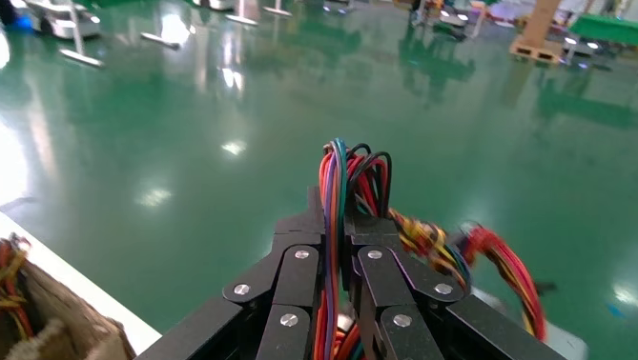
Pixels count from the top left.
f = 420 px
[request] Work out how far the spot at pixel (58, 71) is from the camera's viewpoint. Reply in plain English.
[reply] That's 3.41 m.
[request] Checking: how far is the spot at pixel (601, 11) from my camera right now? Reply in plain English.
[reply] Maybe 5.94 m.
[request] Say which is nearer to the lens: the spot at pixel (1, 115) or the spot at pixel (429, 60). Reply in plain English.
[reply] It looks like the spot at pixel (1, 115) is nearer.
